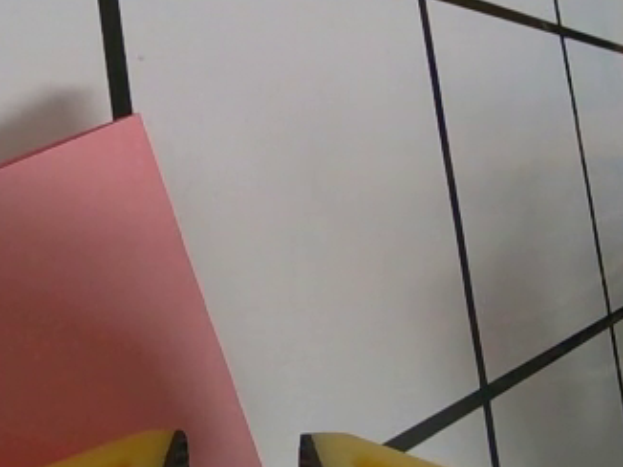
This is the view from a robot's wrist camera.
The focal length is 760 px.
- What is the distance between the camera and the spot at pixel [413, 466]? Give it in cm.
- Approx. 8.3 centimeters
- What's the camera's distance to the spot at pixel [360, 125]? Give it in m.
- Approx. 0.158 meters
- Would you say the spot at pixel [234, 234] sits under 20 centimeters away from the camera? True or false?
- True
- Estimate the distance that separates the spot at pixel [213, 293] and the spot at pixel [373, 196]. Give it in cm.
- Approx. 5.2 centimeters
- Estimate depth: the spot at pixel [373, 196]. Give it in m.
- Approx. 0.159 meters
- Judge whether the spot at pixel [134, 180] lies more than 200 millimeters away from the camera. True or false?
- False
